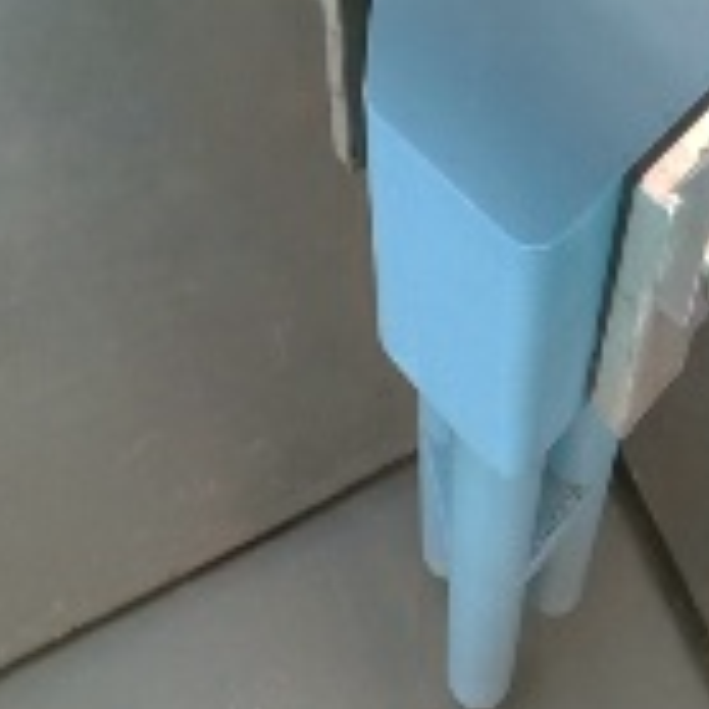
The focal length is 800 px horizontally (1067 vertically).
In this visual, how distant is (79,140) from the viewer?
10.04 inches

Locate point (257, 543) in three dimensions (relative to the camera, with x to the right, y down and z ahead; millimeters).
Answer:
(-34, 51, 290)

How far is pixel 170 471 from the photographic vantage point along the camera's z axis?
10.75 inches

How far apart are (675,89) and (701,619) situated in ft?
0.581

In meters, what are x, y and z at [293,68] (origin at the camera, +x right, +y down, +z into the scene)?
(-0.019, -0.069, 0.265)

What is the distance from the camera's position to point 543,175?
0.423ft

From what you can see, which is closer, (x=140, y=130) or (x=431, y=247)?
(x=431, y=247)

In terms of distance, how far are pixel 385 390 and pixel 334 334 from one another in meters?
0.024

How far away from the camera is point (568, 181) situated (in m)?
0.128

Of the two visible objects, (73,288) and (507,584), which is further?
(73,288)

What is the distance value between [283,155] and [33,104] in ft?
0.244

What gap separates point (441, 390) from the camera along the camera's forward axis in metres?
0.164

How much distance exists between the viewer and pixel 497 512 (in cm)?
17.8

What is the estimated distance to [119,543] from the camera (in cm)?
27.3

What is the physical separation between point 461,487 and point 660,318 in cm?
6.0

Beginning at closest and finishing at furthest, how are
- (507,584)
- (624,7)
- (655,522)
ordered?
(624,7), (507,584), (655,522)

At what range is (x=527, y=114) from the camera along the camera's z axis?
0.440 ft

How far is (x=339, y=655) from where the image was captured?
0.269 metres

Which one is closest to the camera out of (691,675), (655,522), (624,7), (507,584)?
(624,7)

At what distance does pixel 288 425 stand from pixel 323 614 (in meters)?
0.050

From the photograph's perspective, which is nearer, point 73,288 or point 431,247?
point 431,247

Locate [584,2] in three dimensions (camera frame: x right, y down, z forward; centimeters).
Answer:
(4.2, -4.9, 14.5)

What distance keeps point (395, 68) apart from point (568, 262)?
39mm
